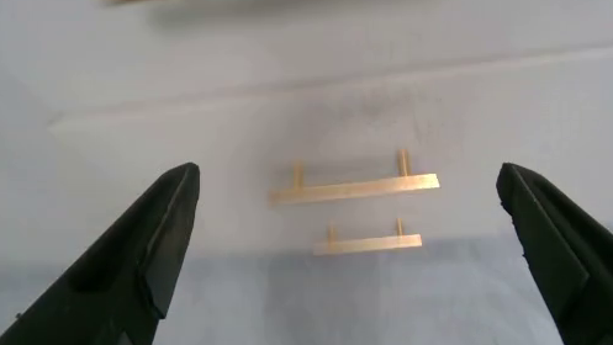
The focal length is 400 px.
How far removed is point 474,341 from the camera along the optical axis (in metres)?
0.664

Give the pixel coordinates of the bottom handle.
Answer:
(366,243)

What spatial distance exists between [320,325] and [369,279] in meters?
0.125

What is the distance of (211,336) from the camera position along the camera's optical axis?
0.776m

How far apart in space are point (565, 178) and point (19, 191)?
1.676ft

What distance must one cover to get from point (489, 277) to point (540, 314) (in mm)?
99

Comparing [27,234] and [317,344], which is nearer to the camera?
[27,234]

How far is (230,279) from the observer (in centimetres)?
81.3

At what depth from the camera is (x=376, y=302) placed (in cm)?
72.6

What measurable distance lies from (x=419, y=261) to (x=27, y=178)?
616mm

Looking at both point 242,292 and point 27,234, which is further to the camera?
point 242,292

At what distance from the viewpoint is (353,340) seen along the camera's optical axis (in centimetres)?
70.9

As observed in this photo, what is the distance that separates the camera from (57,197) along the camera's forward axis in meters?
0.375

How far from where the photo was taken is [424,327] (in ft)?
2.267

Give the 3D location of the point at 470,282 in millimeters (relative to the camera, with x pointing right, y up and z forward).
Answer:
(293, -198, 702)

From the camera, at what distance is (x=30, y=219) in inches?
16.79

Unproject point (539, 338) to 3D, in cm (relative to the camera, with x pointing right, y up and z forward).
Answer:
(38.8, -27.6, 64.4)

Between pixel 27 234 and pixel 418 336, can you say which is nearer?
pixel 27 234
